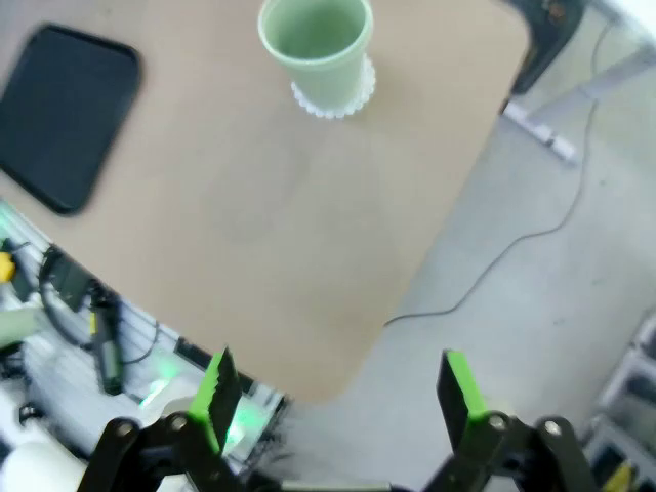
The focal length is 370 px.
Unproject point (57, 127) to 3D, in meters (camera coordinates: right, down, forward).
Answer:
(-0.413, -0.196, 0.434)

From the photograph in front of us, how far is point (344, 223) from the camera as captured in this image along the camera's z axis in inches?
16.41

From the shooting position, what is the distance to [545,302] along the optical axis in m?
1.26

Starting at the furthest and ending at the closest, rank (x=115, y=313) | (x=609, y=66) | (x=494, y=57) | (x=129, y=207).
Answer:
(x=609, y=66)
(x=115, y=313)
(x=129, y=207)
(x=494, y=57)

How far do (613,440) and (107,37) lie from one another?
199.1 centimetres

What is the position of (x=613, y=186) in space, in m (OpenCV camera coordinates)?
(1.153, -0.287, 1.182)

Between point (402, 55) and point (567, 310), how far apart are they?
1.29 metres

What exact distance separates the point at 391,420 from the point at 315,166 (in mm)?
1237

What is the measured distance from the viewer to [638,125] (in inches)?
44.89

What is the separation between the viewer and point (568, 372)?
1.26 meters

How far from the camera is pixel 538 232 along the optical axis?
1.24m

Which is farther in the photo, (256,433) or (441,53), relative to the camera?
(256,433)

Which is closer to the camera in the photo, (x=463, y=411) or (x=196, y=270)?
(x=463, y=411)

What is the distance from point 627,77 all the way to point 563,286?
0.89m

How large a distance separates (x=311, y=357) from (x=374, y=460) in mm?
1214

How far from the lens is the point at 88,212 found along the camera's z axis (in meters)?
0.45

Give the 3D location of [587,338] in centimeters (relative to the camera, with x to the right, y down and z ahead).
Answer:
(105.9, 33.7, 124.5)

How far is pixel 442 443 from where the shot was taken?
1349 mm

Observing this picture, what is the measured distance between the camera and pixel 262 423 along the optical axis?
604 mm

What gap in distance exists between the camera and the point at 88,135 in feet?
1.41

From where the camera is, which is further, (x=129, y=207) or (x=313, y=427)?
(x=313, y=427)

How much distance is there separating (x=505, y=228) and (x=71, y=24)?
1.39 metres

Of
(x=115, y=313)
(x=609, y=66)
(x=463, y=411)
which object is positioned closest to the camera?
(x=463, y=411)
